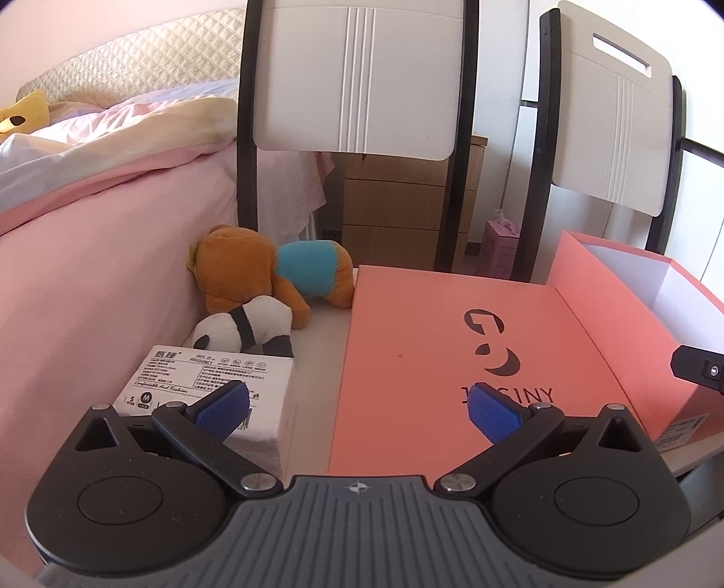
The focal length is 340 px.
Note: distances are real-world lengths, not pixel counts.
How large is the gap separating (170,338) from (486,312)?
14.03 inches

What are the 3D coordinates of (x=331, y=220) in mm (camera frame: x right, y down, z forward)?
(-94, -286, 1150)

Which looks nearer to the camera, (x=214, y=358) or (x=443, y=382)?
(x=214, y=358)

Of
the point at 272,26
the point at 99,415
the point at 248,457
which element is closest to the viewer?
the point at 99,415

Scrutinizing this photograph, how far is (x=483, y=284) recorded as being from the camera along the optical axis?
1.442ft

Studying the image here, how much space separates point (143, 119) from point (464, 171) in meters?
0.452

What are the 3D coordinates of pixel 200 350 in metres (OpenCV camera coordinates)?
(-0.135, 0.041, 0.267)

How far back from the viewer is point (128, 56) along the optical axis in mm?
862

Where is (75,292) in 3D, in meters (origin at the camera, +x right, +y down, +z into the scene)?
(-0.213, -0.008, 0.190)

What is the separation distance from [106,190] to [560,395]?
53.5 centimetres

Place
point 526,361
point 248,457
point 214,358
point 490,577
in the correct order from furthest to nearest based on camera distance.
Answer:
point 526,361
point 214,358
point 248,457
point 490,577

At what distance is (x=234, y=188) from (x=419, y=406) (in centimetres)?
39.5

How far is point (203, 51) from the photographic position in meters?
0.899

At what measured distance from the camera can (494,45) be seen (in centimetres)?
96.7

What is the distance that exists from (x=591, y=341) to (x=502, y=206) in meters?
1.144

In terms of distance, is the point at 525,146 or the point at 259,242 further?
the point at 525,146

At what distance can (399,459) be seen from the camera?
218mm

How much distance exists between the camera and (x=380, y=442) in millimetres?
231

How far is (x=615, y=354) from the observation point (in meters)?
0.300

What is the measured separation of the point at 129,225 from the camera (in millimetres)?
268

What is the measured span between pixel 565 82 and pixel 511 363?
1.386 ft

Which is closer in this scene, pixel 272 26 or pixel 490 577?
pixel 490 577

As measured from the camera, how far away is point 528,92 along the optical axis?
1012 millimetres
